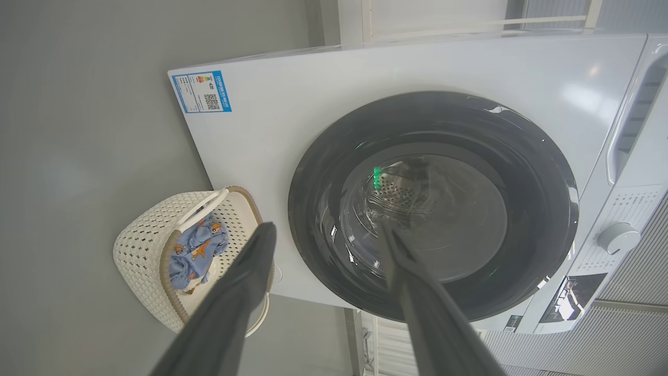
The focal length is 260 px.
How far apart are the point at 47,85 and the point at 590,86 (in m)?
0.65

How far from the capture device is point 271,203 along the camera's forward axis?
0.52 metres

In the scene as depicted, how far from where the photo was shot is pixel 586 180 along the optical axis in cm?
35.6

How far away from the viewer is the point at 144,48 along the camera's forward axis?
0.41 m

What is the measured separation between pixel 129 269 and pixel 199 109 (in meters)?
0.27

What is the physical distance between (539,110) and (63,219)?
2.051 feet

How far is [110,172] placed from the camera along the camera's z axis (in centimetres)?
37.0

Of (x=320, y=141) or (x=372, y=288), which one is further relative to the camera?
(x=372, y=288)

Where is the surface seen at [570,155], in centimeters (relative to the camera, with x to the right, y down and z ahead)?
(32.9, -4.1, 34.3)

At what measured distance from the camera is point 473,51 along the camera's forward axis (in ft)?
1.02

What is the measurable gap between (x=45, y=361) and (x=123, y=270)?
0.13 meters

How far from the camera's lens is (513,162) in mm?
358

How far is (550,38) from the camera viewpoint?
11.16 inches

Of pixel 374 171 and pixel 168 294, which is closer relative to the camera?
pixel 168 294

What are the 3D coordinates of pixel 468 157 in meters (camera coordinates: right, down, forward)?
(0.205, -0.041, 0.384)

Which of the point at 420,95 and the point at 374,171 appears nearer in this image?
the point at 420,95

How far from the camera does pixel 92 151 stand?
0.35 metres

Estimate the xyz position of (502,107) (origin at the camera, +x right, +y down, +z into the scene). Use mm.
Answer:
(212, -96, 313)

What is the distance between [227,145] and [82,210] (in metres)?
0.22

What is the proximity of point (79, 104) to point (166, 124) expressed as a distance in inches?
5.36

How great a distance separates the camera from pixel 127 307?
0.40m
